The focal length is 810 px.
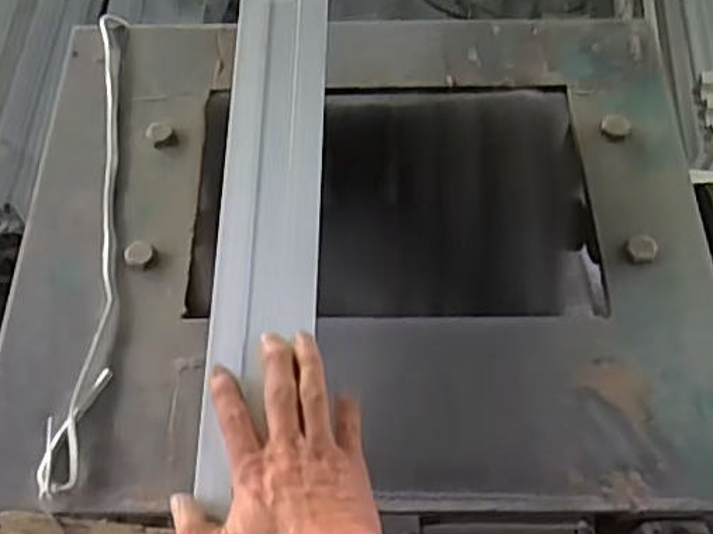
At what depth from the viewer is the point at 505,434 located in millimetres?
655

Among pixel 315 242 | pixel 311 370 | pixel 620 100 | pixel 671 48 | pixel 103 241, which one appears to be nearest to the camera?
pixel 311 370

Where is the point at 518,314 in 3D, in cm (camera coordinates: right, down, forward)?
(13.6, 4.0, 68.7)

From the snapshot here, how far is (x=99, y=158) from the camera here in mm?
777

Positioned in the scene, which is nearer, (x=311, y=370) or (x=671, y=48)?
(x=311, y=370)

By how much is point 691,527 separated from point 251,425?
1.172ft

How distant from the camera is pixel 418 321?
0.697 metres

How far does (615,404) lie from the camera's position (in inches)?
25.90

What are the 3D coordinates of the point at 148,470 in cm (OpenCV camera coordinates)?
(-16.3, 15.9, 63.0)

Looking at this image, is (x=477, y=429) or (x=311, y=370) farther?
(x=477, y=429)

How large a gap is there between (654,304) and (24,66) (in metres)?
1.095

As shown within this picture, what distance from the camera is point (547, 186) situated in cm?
68.9

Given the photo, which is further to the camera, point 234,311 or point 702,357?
point 702,357

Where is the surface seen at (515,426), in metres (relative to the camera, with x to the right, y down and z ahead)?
(0.127, 0.128, 0.656)

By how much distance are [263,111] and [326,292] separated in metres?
0.163

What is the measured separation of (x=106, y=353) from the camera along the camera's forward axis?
67.4cm

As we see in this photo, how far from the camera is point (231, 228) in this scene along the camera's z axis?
25.10 inches

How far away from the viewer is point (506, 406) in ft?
2.180

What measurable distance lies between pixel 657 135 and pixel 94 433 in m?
0.585

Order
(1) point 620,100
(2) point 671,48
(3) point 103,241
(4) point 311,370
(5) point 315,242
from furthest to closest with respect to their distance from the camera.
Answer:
(2) point 671,48 → (1) point 620,100 → (3) point 103,241 → (5) point 315,242 → (4) point 311,370

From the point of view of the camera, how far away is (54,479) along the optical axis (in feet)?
2.007

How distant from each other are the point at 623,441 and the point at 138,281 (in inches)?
16.76

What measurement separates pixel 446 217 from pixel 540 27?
12.28 inches
